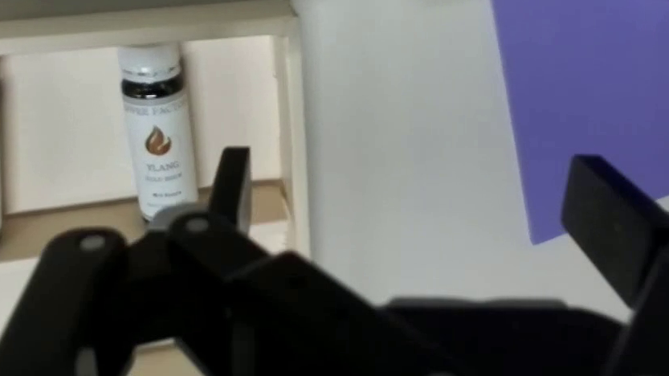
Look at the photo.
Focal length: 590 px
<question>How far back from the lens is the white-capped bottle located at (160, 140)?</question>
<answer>23.0 centimeters</answer>
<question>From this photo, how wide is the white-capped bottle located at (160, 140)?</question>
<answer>2.5 centimeters</answer>
